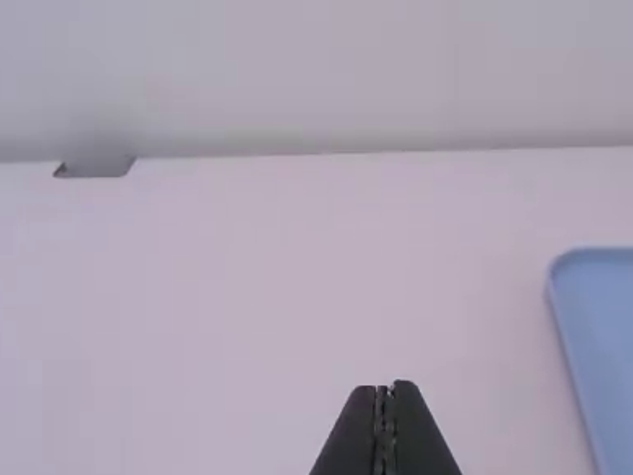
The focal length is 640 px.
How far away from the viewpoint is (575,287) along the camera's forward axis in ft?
1.314

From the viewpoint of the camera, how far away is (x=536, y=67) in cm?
54.1

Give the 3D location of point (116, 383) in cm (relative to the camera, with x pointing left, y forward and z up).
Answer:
(11.0, 37.5, -8.0)

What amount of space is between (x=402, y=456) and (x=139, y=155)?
0.582 metres

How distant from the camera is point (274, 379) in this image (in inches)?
14.40

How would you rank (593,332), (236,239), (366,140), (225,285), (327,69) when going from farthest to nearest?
(366,140), (327,69), (236,239), (225,285), (593,332)

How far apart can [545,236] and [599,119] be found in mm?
184

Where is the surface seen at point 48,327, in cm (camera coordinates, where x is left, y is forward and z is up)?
(16.4, 41.6, -5.5)

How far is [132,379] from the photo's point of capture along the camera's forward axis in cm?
37.6

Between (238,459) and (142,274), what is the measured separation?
0.566 feet

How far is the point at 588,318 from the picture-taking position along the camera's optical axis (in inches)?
14.89

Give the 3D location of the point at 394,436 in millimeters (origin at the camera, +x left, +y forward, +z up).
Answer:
(-9, 76, -23)

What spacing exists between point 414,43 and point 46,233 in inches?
13.08

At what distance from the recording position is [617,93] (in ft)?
1.801

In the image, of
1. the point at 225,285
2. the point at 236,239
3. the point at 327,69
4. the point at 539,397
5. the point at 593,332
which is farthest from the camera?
the point at 327,69

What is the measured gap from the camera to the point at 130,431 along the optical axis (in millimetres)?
346

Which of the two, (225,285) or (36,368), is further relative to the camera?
(225,285)

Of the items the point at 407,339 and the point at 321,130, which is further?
the point at 321,130

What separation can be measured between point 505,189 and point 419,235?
3.81 inches

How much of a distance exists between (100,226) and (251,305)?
16.0 centimetres

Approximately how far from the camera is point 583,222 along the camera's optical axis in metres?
0.464

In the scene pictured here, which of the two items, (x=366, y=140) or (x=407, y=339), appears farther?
(x=366, y=140)

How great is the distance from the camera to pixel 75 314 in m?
0.424
